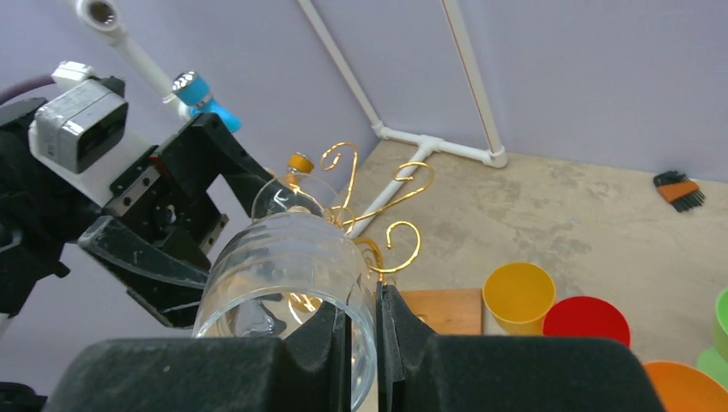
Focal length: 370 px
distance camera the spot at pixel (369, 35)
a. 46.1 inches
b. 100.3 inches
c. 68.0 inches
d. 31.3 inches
d
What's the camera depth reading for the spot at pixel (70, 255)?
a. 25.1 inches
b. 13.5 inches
a
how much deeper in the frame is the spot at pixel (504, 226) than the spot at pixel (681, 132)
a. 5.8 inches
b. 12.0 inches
a
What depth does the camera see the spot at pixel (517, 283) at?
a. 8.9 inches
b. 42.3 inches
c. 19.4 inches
c
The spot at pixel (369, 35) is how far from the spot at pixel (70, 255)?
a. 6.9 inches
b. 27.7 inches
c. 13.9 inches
b
